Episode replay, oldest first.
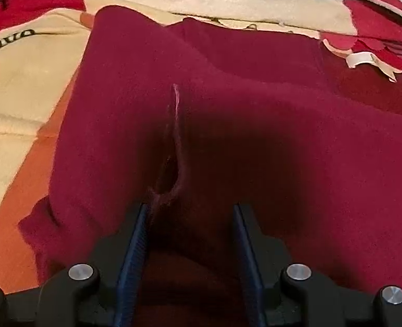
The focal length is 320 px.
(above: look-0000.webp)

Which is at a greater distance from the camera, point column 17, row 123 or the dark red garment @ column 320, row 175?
point column 17, row 123

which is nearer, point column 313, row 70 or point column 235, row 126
point column 235, row 126

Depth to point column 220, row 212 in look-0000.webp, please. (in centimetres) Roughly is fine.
approximately 12 centimeters

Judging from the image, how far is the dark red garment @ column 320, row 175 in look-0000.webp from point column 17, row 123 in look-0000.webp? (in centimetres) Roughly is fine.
approximately 17 centimeters

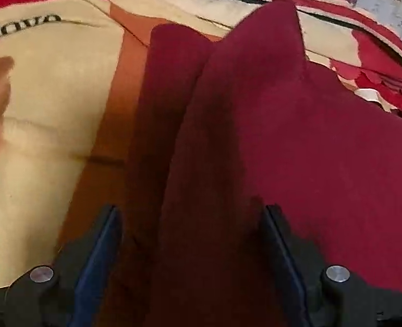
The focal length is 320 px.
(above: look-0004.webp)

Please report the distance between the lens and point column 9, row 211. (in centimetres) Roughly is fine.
approximately 13 centimeters

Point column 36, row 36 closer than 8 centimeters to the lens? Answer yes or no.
no

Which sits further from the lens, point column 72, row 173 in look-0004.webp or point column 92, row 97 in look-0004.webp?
point column 92, row 97 in look-0004.webp

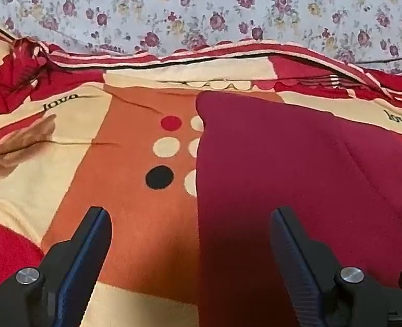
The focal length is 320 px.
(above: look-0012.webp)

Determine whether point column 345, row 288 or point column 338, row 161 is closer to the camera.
point column 345, row 288

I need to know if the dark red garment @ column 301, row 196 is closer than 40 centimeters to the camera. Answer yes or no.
yes

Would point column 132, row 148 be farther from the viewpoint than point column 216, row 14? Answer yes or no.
no

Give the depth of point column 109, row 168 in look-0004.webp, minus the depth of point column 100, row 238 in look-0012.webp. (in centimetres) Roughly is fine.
6 centimeters

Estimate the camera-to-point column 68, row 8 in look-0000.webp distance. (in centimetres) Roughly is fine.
approximately 24 centimeters

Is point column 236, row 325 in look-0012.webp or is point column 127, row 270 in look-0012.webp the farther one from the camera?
point column 127, row 270 in look-0012.webp

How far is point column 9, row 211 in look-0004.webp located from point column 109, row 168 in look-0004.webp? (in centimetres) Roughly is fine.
approximately 6 centimeters

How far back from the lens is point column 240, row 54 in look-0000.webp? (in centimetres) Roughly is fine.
approximately 21 centimeters

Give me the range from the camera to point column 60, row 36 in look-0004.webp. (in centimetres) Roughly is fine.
approximately 19 centimeters

